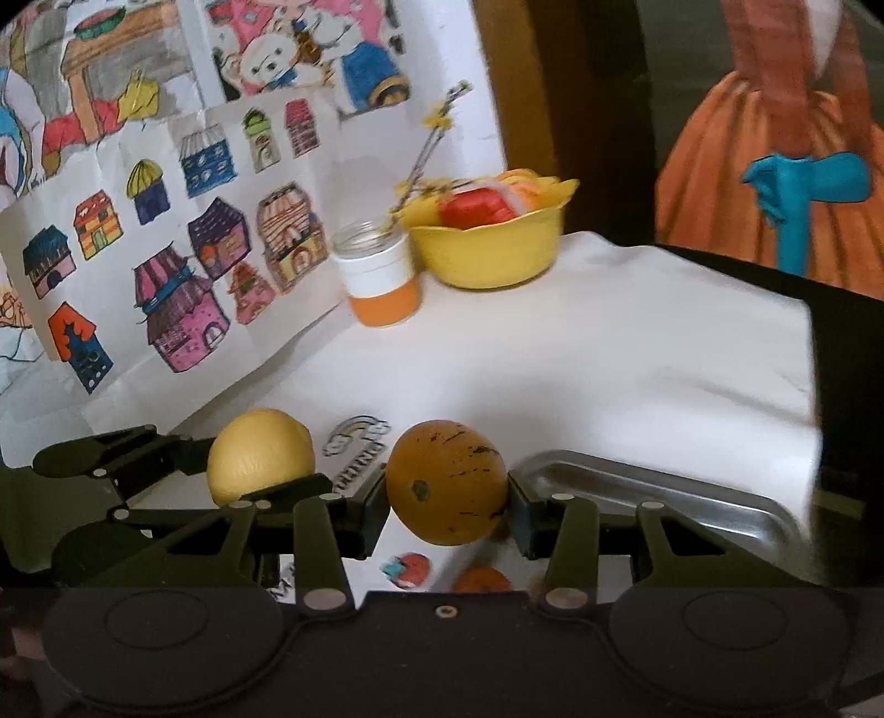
Q1. Suppose both were swapped for identical balls at the same spots. Which ball would appear tinier, the beige ball or the speckled orange fruit at (446, 477)?
A1. the beige ball

Q2. Imagine a barrier running down the left edge of the frame. Which would be nearer to it sideways, the speckled orange fruit at (446, 477) or the beige ball?
A2. the beige ball

Q3. If the image were flipped top to bottom before planning, on which side, left or right, would the beige ball appear?
A3. left

